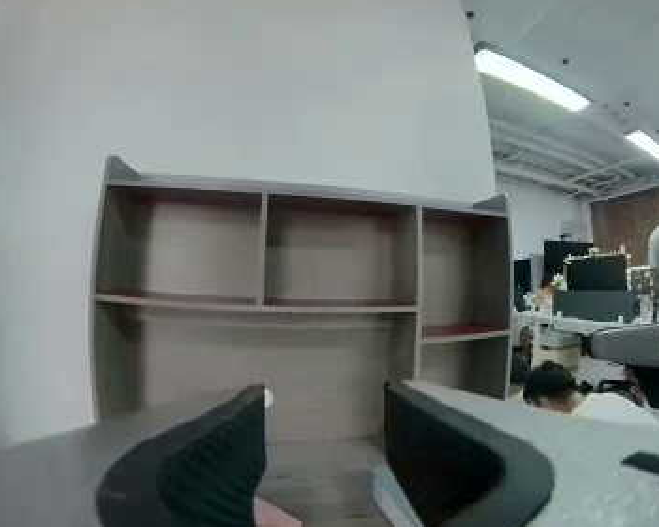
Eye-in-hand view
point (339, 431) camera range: 0.627 m
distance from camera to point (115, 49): 0.519 m
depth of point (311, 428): 0.614 m
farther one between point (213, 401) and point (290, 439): point (290, 439)
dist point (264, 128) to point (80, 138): 0.455 m
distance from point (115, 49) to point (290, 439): 1.076 m
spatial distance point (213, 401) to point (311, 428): 0.636 m
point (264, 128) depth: 0.605 m
